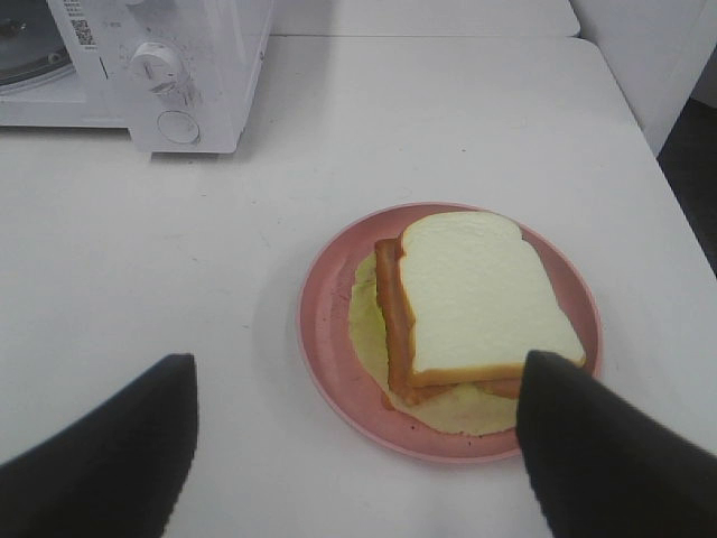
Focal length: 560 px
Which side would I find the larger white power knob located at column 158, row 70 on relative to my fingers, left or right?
left
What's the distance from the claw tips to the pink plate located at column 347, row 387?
approx. 25.9 centimetres
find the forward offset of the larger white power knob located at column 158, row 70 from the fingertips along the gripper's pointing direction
approx. 36.0 centimetres
